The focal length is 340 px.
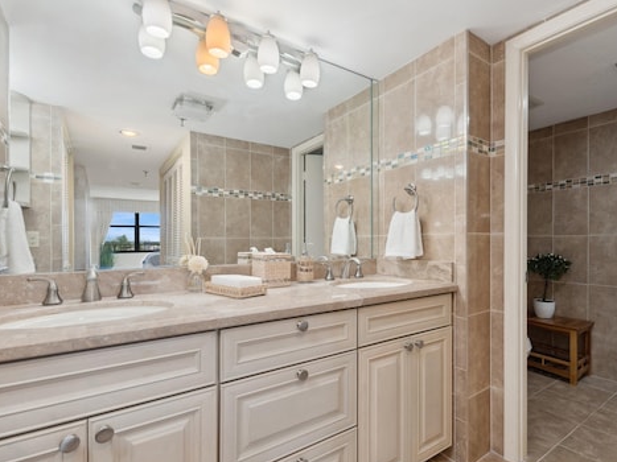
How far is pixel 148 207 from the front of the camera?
1.46m

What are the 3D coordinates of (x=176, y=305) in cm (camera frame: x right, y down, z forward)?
(-45, 26, 118)

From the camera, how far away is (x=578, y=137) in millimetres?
2639

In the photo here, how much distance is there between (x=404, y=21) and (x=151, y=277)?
5.19ft

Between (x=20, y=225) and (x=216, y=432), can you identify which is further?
(x=20, y=225)

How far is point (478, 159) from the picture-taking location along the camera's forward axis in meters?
1.60

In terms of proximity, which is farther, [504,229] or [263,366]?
[504,229]

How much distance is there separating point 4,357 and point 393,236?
1.56 m

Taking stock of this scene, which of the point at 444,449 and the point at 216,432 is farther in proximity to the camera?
the point at 444,449

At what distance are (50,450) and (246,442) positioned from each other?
476 millimetres

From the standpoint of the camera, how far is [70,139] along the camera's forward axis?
137 centimetres

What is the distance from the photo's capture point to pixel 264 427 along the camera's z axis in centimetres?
103

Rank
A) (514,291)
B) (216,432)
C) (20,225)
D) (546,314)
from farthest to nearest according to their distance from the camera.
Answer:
(546,314) → (514,291) → (20,225) → (216,432)

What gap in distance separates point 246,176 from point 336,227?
63cm

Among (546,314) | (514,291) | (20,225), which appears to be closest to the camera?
(20,225)

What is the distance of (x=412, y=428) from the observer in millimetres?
1381

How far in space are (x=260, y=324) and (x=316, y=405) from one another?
0.38 m

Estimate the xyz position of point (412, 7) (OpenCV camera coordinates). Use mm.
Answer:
(453, -951, 1457)

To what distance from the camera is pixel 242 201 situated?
169 cm

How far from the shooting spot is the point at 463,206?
155 cm

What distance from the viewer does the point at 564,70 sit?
192cm

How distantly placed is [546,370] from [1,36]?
3669 millimetres

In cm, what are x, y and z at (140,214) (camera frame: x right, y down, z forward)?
(-68, -6, 144)
